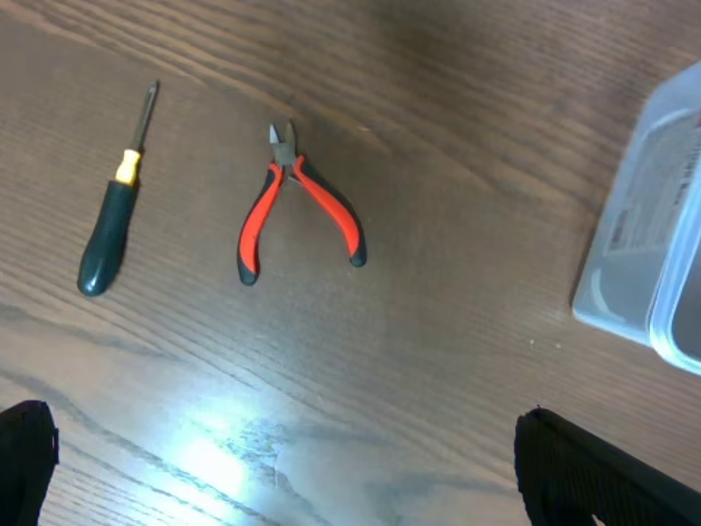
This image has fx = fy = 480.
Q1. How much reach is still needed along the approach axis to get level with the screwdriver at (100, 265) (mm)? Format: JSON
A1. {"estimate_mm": 203}

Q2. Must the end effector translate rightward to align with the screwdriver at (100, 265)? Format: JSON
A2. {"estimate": false}

